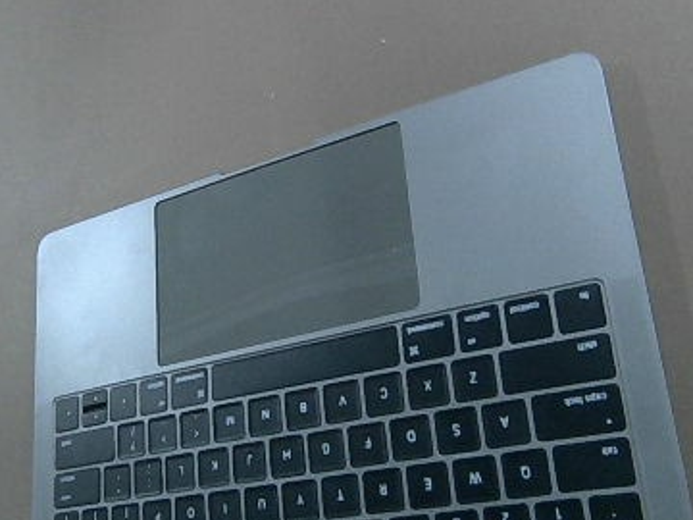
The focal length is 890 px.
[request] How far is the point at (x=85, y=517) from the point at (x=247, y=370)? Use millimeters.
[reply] 112
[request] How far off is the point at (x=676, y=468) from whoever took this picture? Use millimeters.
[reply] 300
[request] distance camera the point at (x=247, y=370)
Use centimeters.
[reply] 39.1
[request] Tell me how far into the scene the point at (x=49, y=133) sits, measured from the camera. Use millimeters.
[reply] 512
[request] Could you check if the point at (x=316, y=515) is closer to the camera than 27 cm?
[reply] no
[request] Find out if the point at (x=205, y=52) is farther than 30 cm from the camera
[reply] yes
